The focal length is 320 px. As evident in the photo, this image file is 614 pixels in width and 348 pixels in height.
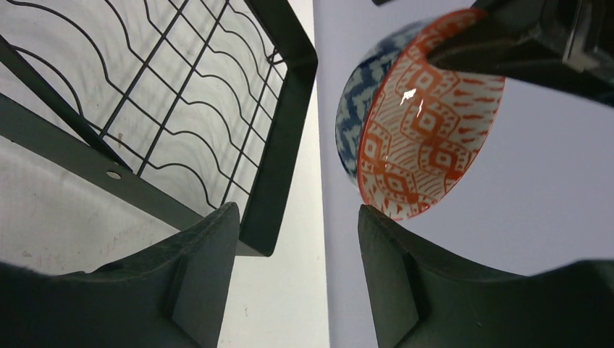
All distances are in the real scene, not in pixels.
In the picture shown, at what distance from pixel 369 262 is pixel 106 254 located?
8.37 inches

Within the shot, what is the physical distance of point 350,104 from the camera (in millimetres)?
152

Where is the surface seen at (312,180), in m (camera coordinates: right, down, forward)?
(0.013, 0.011, 0.528)

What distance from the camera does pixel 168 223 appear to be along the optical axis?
0.918 feet

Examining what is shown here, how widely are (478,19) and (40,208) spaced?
284 millimetres

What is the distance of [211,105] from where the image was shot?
1.051 ft

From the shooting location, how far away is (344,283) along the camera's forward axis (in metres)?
0.53

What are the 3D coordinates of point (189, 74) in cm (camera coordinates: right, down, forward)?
(-10.9, -9.4, 29.7)

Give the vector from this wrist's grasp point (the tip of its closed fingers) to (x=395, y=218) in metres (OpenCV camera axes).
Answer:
(0.057, 0.008, 0.036)

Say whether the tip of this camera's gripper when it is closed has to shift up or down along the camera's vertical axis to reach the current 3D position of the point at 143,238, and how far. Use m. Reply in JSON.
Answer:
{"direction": "down", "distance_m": 0.036}

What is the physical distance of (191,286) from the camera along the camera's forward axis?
85mm

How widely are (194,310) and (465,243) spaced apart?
0.44m

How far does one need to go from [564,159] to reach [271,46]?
0.40 metres

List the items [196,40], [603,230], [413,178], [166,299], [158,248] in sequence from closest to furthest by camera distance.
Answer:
[166,299] → [158,248] → [413,178] → [196,40] → [603,230]

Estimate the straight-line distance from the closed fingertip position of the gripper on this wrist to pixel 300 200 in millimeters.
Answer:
340

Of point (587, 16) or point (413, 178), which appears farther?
point (413, 178)

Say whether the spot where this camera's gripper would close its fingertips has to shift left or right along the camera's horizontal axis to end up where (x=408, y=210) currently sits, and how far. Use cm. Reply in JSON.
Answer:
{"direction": "right", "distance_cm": 6.8}

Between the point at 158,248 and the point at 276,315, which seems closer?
the point at 158,248

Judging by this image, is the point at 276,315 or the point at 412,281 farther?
the point at 276,315

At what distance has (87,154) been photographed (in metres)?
0.18

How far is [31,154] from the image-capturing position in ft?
0.67

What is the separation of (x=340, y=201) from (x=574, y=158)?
322mm

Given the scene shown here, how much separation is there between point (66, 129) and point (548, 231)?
516mm

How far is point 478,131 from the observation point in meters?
0.21

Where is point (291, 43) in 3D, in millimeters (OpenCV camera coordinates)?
(-18, -174, 420)

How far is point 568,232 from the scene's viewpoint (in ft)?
1.25

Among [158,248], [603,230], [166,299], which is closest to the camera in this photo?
[166,299]
